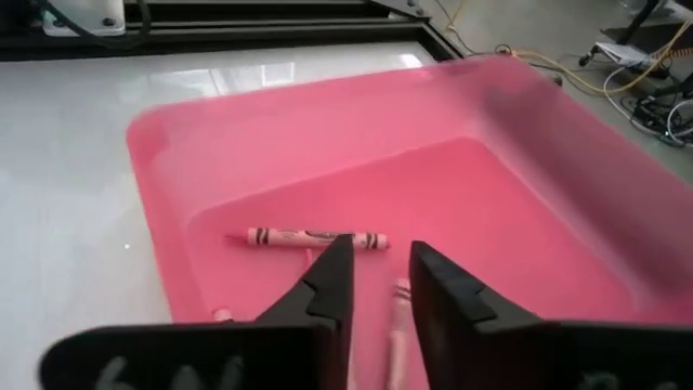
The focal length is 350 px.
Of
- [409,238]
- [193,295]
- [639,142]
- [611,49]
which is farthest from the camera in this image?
[611,49]

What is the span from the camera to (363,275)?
209 mm

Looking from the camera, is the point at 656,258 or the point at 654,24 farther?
the point at 654,24

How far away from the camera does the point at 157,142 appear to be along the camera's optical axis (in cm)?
18.1

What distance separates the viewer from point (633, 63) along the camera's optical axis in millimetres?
2348

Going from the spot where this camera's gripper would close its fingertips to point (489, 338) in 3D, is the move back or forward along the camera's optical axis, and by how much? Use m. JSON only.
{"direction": "back", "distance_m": 0.052}

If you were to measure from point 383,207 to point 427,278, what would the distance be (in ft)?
0.525

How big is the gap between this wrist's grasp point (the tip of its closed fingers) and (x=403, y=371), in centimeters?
10.3

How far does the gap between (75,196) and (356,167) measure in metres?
0.178

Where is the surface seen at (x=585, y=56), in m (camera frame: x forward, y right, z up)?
(2.507, 1.692, 1.003)

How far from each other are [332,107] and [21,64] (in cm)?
25.2

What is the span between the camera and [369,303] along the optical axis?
0.660ft

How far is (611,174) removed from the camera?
9.05 inches

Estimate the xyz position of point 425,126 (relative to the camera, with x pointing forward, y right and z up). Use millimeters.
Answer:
(283, 60, 56)

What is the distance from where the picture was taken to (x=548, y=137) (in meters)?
0.263

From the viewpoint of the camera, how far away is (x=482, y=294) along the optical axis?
0.070m

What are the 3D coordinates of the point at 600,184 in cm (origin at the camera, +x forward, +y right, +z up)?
(23.8, 17.1, 0.8)

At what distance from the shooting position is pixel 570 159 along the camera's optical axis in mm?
252

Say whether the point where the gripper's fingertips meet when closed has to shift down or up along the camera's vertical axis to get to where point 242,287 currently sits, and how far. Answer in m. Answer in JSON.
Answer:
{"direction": "down", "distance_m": 0.031}

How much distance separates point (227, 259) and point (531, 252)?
19.6 cm

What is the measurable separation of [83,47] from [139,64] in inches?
1.58

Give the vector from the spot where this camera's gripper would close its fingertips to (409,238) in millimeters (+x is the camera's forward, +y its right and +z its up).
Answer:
(121, 28, -9)

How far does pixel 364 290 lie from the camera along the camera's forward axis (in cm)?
20.4

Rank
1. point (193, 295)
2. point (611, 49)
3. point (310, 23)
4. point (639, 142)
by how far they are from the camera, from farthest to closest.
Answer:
point (611, 49) > point (639, 142) > point (310, 23) > point (193, 295)

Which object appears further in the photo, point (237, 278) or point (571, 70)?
point (571, 70)

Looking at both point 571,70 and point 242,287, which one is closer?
point 242,287

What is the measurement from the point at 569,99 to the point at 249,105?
21.1cm
